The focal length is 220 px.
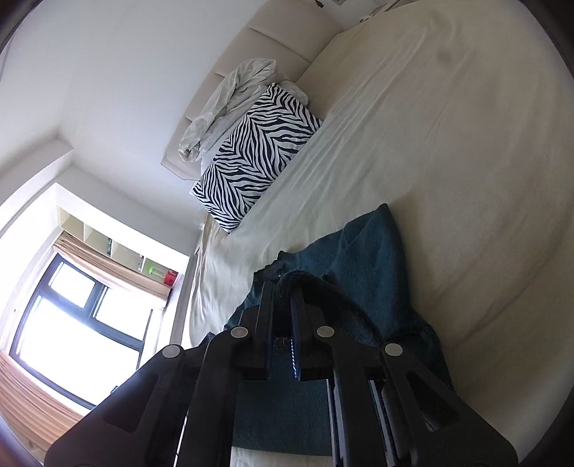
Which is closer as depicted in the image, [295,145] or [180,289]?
[295,145]

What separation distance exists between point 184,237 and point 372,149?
220.2 centimetres

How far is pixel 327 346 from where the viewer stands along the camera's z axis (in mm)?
72

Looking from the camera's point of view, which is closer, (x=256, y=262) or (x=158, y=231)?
(x=256, y=262)

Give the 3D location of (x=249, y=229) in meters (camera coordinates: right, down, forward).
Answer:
(-0.104, -0.007, 0.703)

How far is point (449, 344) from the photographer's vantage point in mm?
126

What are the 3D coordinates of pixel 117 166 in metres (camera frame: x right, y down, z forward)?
(-1.683, -0.660, 1.738)

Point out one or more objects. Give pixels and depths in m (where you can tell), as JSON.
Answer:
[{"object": "garment", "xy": [373, 251], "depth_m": 0.241}, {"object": "bright window", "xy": [79, 316]}, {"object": "pillow", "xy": [258, 154], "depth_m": 0.716}]

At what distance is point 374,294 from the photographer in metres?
0.215

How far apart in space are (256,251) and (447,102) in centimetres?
52.5

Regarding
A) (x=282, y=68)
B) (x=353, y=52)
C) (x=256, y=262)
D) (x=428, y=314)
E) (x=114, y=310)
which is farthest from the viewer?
(x=114, y=310)

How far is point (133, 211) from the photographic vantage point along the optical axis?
1.934 meters

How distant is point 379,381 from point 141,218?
240.5 cm

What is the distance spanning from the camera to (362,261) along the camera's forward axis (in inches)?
9.85

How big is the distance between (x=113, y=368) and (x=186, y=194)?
2.080 meters

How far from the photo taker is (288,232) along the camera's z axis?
1.510 feet

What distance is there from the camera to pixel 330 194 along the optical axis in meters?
0.393

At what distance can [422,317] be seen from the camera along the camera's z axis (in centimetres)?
16.3
